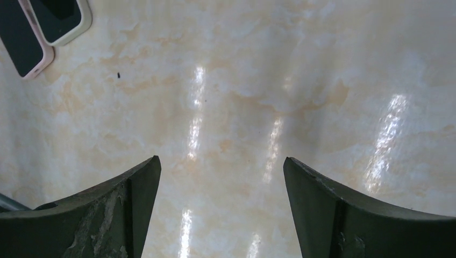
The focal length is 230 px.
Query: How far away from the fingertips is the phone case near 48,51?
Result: 28.7 centimetres
